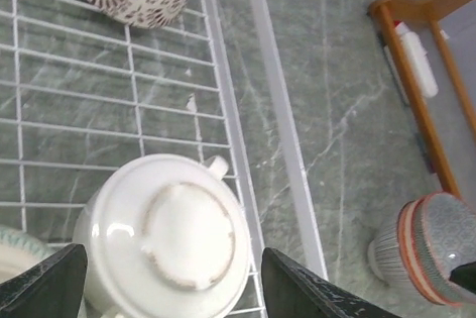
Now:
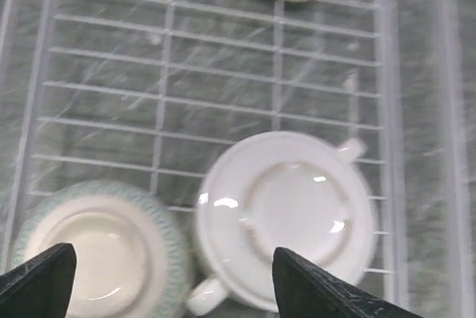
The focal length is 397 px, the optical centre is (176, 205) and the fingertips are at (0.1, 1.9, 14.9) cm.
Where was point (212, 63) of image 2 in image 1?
[60, 84]
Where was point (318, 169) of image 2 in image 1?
[200, 188]
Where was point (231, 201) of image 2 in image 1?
[126, 229]
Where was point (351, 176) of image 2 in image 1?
[226, 191]
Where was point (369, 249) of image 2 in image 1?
[249, 256]
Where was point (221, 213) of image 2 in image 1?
[116, 243]
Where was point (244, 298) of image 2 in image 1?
out of view
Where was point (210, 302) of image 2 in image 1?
out of view
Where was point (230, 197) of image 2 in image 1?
[125, 225]
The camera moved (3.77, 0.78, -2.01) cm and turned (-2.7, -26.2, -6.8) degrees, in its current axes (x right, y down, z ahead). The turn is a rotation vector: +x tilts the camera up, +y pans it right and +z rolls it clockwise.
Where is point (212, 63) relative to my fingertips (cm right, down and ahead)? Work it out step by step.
In image 1: (60, 84)
Lens distortion: small
With the camera's turn undone = (60, 84) rotated by (2.7, 26.2, 6.8) degrees = (261, 63)
Parallax in x = 261 - 212 = 49 px
Pixels from centre = 261 - 176 = 85 px
Depth = (focal length * move right - pixels from centre * move ahead) / parallax = (397 * 3.77 - 85 * (-2.01)) / 49 = (1496.69 - (-170.85)) / 49 = 1667.54 / 49 = 34.0 cm
Right of the camera = (x - centre x) * depth / focal length = (212 - 176) * 34.0 / 397 = 3.1 cm
Down from the camera = (y - centre y) * depth / focal length = (63 - 205) * 34.0 / 397 = -12.2 cm
Offset = (right, down, depth) - fingertips = (3.1, -12.2, 34.0) - (0.1, 1.9, 14.9) = (3.0, -14.1, 19.1) cm
Between the fingers? no
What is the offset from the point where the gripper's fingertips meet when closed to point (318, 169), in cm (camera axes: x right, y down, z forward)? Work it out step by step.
In image 1: (200, 188)
Lens distortion: small
With the camera's turn undone = (200, 188) rotated by (2.7, 26.2, 6.8) degrees = (406, 180)
Parallax in x = 406 - 318 = 88 px
Pixels from centre = 406 - 176 = 230 px
Depth = (focal length * move right - pixels from centre * move ahead) / parallax = (397 * 3.77 - 230 * (-2.01)) / 88 = (1496.69 - (-462.3)) / 88 = 1958.99 / 88 = 22.3 cm
Right of the camera = (x - centre x) * depth / focal length = (318 - 176) * 22.3 / 397 = 8.0 cm
Down from the camera = (y - centre y) * depth / focal length = (169 - 205) * 22.3 / 397 = -2.0 cm
Offset = (right, down, depth) - fingertips = (8.0, -2.0, 22.3) - (0.1, 1.9, 14.9) = (7.9, -3.9, 7.4) cm
Between the fingers? no
